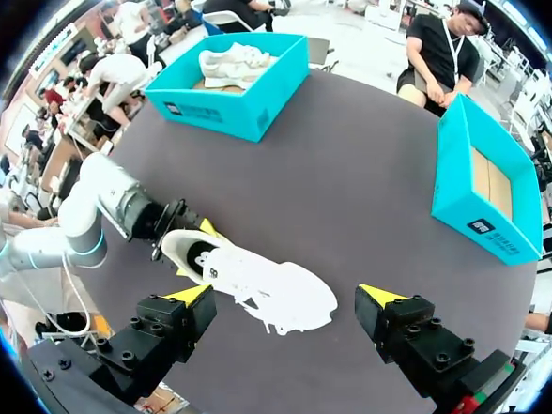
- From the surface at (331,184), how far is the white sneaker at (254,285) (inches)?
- approximately 9.3 inches
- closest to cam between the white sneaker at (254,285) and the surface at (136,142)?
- the white sneaker at (254,285)
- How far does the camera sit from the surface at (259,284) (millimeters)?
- approximately 256 millimeters
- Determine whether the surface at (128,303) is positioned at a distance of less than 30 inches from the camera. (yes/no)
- yes
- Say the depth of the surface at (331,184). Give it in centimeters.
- approximately 37.4 centimeters
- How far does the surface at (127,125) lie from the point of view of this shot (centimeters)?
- approximately 158.5 centimeters
